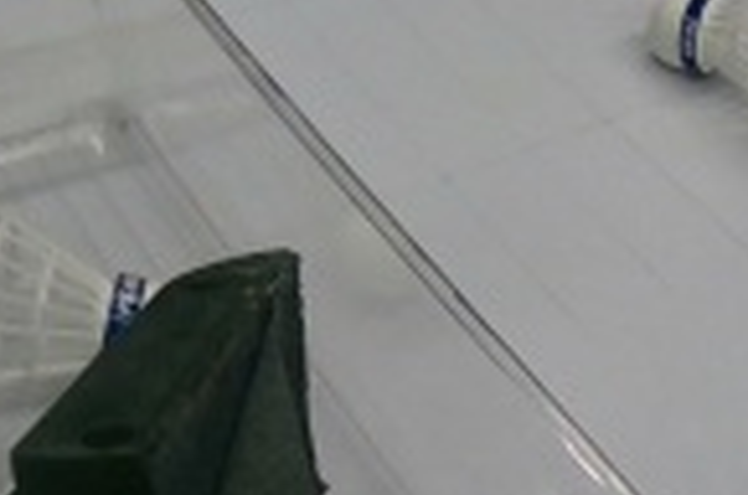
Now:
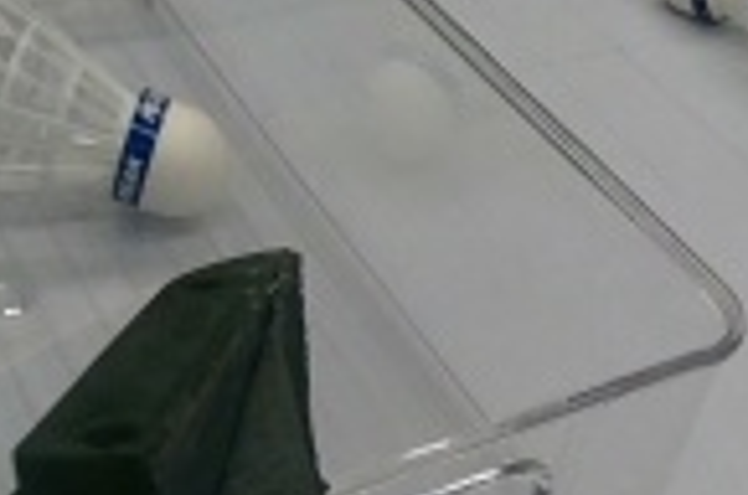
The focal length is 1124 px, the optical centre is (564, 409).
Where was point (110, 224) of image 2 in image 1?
hidden
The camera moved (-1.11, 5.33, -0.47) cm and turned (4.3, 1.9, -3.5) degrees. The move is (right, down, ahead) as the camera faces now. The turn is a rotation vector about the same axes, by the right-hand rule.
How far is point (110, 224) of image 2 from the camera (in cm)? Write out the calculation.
In image 1: hidden, so can't triangulate
Estimated depth ≈ 26.2 cm
